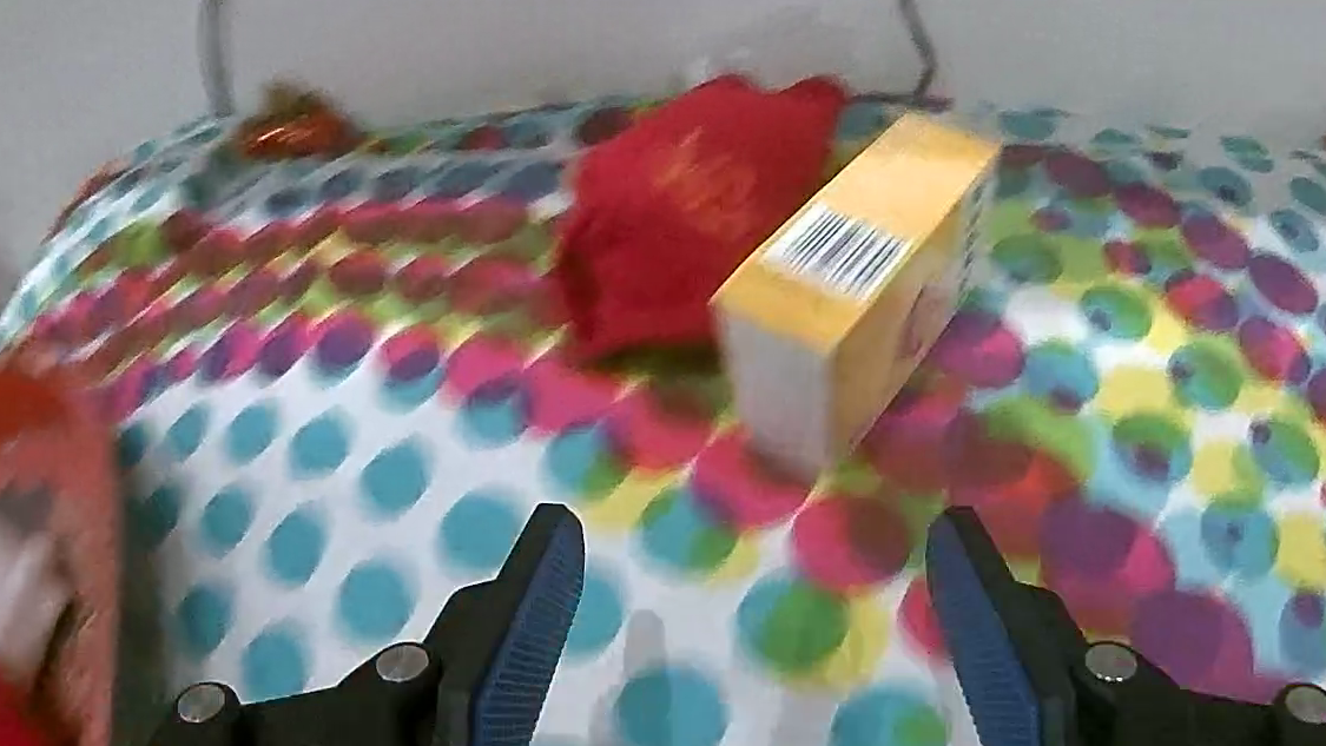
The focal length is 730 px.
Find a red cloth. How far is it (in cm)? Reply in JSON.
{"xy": [680, 196], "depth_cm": 18.2}
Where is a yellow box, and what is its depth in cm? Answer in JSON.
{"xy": [830, 314], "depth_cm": 14.3}
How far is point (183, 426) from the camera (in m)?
0.201
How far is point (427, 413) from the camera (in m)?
0.198
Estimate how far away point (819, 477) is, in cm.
17.5
